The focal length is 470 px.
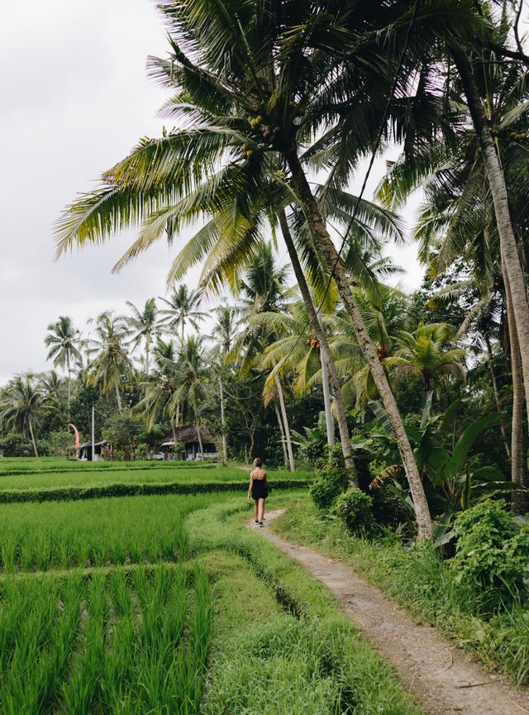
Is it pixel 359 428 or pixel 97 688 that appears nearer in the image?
pixel 97 688

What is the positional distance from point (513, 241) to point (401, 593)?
4.28 meters

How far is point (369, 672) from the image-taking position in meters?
2.95

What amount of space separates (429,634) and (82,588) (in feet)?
10.7

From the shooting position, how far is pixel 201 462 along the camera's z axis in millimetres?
27859

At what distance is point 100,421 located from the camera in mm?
44688

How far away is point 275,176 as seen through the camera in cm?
716

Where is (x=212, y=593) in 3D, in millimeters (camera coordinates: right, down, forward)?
(-524, 2350, 4734)

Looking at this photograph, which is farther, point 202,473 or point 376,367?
point 202,473

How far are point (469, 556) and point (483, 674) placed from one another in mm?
861

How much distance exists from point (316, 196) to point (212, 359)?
16.4 meters

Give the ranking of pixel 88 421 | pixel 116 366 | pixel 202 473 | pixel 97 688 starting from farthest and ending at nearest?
pixel 88 421, pixel 116 366, pixel 202 473, pixel 97 688

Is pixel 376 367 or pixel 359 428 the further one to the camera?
pixel 359 428

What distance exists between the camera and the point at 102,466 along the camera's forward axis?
25.7 metres

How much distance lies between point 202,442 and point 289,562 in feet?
103

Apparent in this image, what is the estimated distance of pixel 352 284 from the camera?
13055 mm

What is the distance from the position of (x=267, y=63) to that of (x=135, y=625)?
6.29 meters

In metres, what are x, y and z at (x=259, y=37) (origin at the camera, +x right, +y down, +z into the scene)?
(-0.07, -4.01, 5.94)

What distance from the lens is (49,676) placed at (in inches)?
115

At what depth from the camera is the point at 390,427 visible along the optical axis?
6984mm

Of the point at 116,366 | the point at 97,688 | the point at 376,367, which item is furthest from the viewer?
the point at 116,366

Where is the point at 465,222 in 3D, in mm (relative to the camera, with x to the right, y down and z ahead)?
(4056, -2715, 9562)

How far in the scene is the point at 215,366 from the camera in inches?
917
